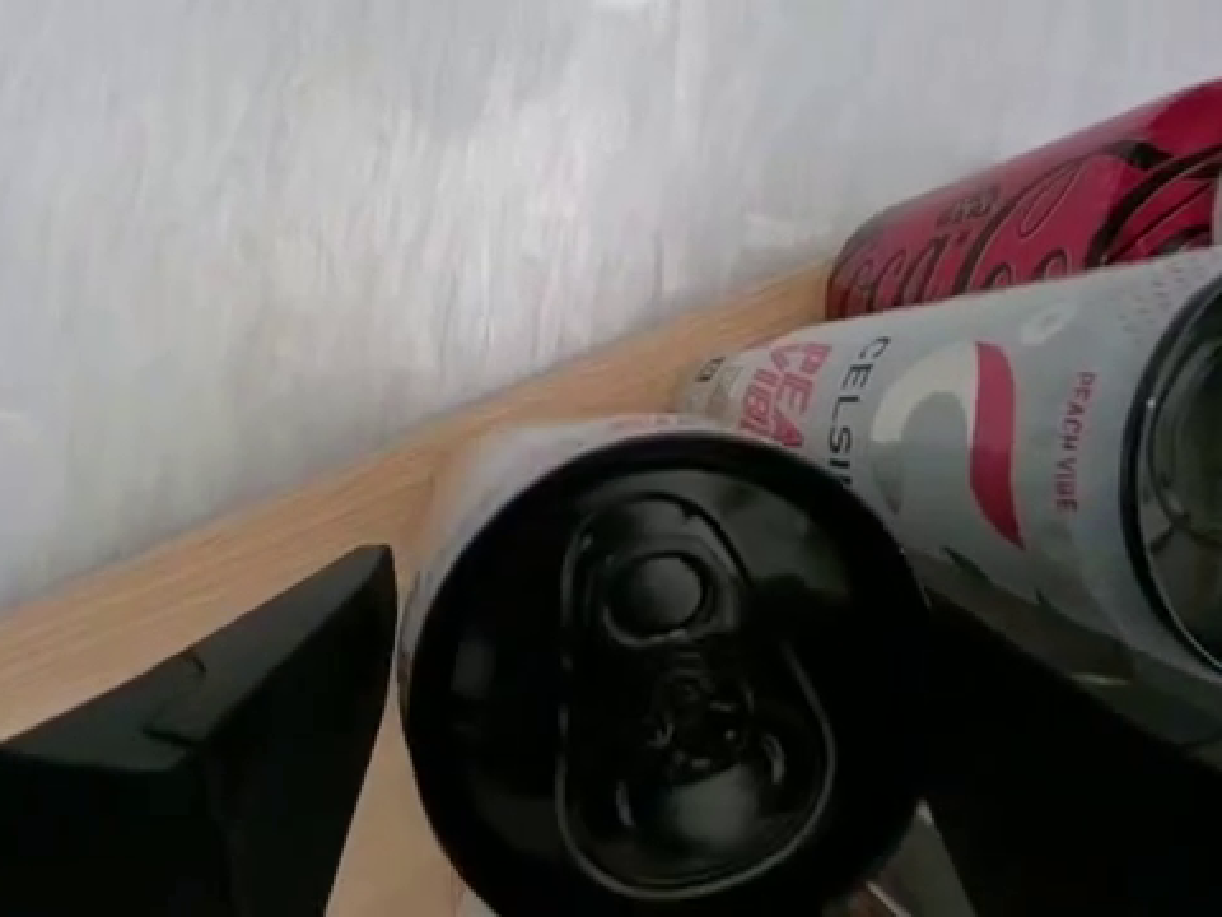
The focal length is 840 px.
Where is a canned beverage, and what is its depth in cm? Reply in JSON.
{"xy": [663, 632], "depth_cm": 9.1}
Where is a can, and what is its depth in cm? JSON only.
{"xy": [1103, 457], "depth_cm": 10.4}
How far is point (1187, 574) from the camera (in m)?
0.10
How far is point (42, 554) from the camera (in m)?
0.26
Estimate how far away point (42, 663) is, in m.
0.22
